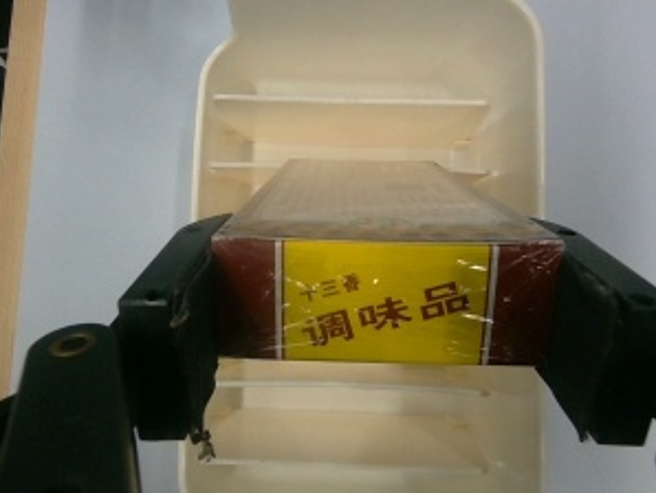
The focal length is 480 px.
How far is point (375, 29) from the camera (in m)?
0.209
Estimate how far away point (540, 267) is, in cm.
8.0
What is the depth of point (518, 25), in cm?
18.5
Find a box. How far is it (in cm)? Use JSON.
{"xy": [381, 267], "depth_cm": 7.8}
